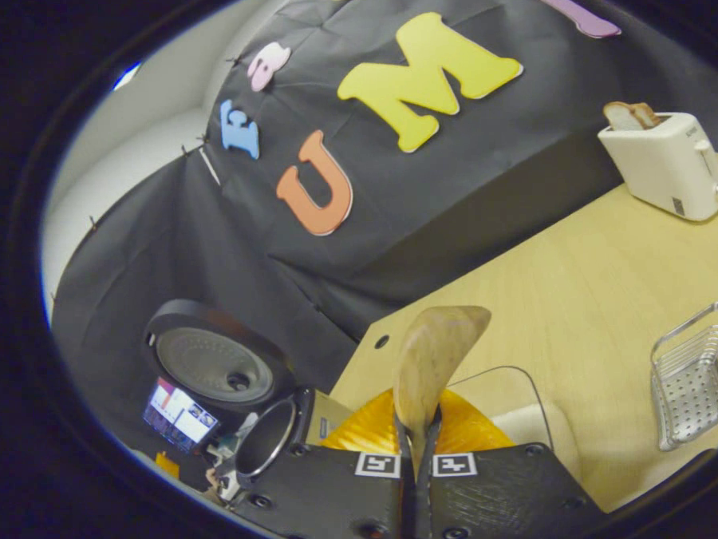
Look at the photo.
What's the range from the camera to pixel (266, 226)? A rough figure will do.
about 0.98 m

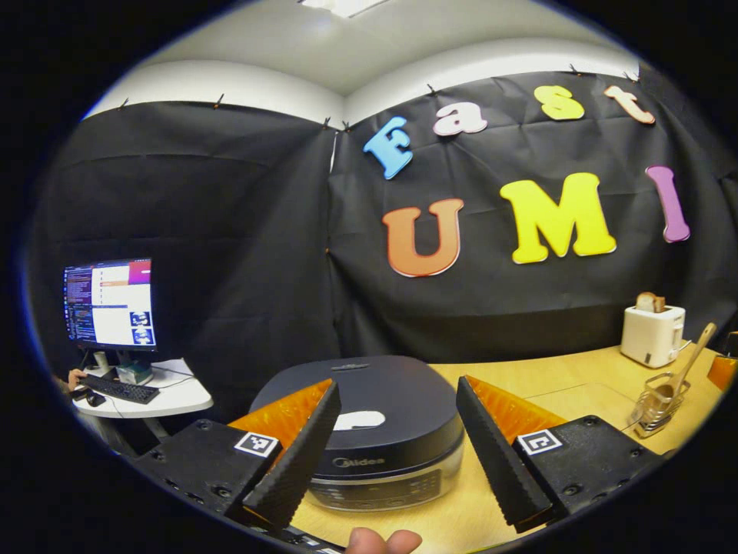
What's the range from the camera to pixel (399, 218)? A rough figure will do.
about 0.87 m

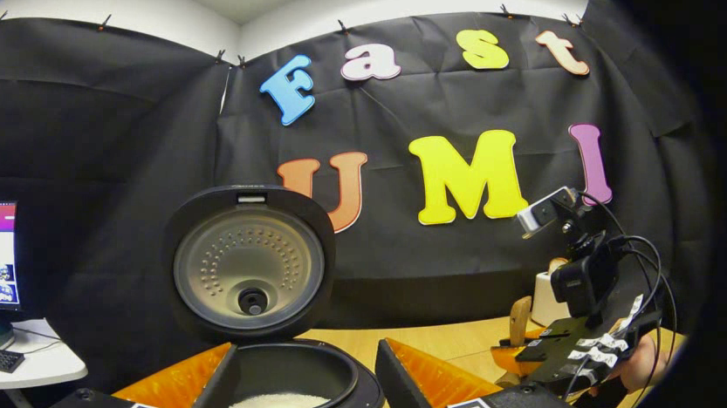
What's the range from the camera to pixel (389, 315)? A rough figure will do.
about 0.76 m

